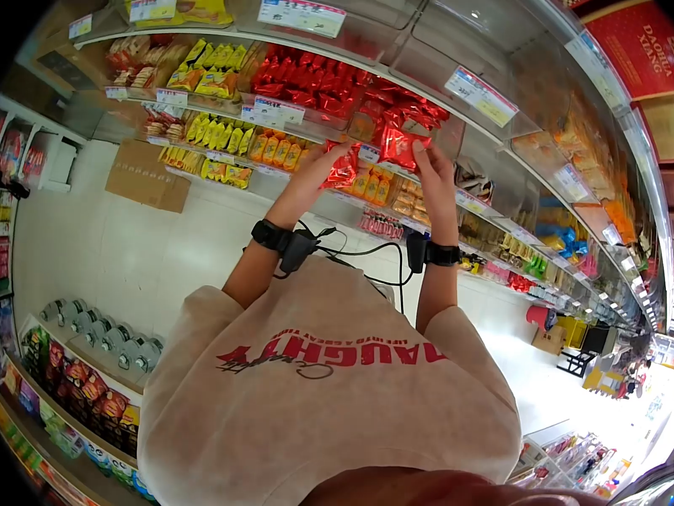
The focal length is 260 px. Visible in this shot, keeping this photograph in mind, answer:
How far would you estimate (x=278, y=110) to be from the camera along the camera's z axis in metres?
0.442

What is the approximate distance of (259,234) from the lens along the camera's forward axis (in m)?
0.367

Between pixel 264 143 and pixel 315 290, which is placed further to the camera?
pixel 264 143

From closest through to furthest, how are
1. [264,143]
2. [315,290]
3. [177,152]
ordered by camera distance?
[315,290], [264,143], [177,152]

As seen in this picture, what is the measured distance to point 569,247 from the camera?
65.0 cm

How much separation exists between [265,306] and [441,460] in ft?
0.992

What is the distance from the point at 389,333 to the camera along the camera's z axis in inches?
13.09

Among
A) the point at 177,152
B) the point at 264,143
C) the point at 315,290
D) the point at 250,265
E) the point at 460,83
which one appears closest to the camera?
the point at 460,83

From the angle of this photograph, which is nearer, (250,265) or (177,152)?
(250,265)

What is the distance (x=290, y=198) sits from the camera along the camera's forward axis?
14.65 inches

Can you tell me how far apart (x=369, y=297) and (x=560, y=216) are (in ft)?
2.481

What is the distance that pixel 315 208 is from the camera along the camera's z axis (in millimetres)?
1128

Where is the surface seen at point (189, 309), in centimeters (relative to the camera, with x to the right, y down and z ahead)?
(-19.9, 7.4, 30.2)

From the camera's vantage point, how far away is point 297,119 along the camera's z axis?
1.512 feet

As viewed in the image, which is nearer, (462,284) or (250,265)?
(250,265)

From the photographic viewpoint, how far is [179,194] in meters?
1.251

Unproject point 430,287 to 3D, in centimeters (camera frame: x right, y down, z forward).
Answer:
(16.8, 6.2, 44.6)

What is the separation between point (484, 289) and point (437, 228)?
1.523m

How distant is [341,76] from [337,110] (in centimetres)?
9.4

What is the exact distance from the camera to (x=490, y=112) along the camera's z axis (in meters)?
0.265

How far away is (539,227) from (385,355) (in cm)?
82.1

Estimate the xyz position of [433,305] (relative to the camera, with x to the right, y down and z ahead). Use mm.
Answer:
(172, 95, 435)

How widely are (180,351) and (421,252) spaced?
1.299 feet
